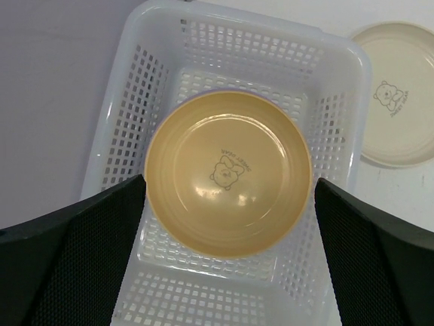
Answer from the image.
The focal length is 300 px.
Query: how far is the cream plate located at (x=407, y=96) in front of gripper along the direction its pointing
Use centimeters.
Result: The cream plate located at (x=407, y=96) is 24.3 centimeters ahead.
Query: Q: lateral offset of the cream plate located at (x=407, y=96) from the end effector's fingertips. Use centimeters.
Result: 24.1 centimeters to the right or so.
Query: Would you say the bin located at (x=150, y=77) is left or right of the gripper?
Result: left
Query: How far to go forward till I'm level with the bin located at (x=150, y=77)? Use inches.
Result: Close to 8.3 inches.
